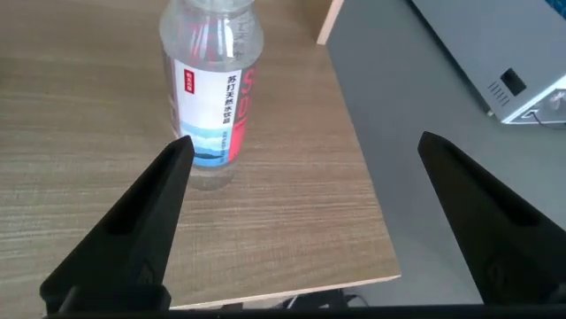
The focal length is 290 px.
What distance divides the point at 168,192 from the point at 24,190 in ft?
0.712

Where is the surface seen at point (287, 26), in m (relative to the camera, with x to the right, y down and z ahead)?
(0.008, -0.199, 0.437)

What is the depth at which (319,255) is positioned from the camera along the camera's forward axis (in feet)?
0.845

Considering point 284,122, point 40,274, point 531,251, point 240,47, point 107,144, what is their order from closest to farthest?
point 531,251 < point 240,47 < point 40,274 < point 107,144 < point 284,122

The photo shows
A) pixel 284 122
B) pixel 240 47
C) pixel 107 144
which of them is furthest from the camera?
pixel 284 122

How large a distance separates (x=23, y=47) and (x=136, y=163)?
18.5 cm

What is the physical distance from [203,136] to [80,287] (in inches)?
5.41

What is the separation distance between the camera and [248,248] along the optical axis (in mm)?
246

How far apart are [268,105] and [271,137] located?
48 mm

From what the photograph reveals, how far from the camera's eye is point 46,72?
0.288m

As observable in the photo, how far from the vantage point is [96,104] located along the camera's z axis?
0.284 metres

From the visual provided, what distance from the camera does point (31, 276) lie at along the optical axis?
0.655ft

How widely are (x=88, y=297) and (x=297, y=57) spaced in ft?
1.276

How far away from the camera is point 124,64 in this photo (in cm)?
31.8

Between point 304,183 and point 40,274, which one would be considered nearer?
point 40,274

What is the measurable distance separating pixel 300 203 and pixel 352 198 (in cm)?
5.8

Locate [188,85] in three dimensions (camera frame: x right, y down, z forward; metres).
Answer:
(-0.050, -0.038, 0.155)

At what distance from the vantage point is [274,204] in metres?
0.274

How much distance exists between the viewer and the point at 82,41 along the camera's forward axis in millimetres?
321

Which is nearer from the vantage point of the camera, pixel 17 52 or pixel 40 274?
pixel 40 274

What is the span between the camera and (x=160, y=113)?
0.972 feet

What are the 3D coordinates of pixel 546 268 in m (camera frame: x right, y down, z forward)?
(0.060, 0.026, 0.065)

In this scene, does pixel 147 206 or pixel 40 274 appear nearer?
pixel 147 206
